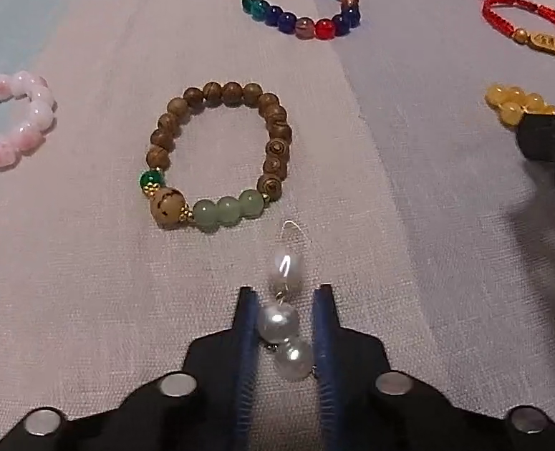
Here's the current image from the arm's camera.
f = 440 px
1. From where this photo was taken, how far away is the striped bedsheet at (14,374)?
About 4.4 in.
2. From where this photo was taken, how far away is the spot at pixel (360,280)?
About 5.0 in.
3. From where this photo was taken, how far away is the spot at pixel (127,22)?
About 8.2 in.
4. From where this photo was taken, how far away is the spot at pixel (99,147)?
About 6.2 in.
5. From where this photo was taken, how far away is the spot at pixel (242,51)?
About 7.4 in.
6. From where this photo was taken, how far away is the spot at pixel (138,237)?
About 5.3 in.
